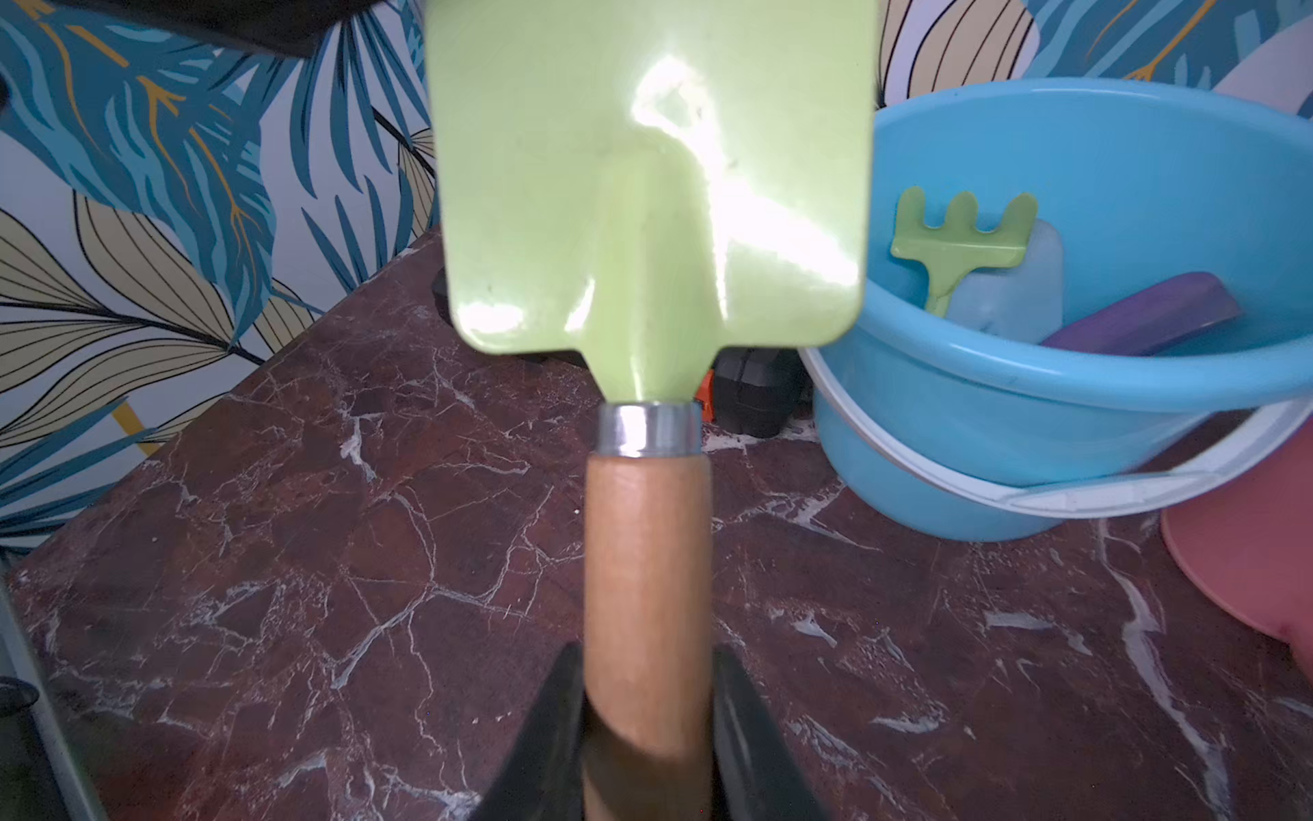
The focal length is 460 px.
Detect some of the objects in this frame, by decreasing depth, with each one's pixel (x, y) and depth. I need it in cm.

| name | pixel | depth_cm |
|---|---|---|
| black plastic object | [754, 391] | 31.8 |
| purple plastic toy | [1156, 318] | 22.5 |
| blue bucket | [945, 429] | 21.0 |

